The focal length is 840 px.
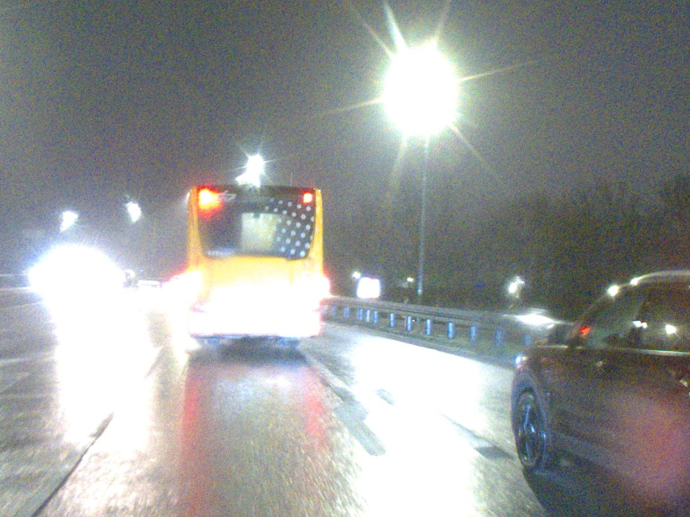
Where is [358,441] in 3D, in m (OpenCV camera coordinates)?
(0.12, 1.59, 7.65)

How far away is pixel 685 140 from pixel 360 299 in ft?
52.7

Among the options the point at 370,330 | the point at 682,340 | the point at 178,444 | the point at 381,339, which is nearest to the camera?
the point at 682,340

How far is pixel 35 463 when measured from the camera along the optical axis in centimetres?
658

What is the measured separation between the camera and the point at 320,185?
15101mm

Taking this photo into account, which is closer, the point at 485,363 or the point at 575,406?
the point at 575,406

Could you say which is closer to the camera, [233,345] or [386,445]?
[386,445]

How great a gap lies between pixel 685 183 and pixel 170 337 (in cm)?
864

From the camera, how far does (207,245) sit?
14.8m

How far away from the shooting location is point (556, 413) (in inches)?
258

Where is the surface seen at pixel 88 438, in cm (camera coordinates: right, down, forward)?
(-232, 156, 750)

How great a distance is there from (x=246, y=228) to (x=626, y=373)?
10.1m

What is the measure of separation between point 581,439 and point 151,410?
483 centimetres

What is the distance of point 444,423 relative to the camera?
8.91 metres

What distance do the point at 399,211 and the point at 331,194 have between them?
38121 mm

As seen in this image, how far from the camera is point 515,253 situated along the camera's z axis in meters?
51.1

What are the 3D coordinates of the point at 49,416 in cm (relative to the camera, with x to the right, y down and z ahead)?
(-308, 157, 861)

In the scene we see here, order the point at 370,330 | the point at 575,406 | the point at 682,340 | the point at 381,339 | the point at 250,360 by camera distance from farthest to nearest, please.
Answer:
the point at 370,330, the point at 381,339, the point at 250,360, the point at 575,406, the point at 682,340

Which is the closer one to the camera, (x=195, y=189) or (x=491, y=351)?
(x=195, y=189)

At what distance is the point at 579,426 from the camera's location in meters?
6.24

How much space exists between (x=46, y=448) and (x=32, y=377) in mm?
5159

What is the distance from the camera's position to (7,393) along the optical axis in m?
10.3

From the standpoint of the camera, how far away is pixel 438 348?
18439 mm
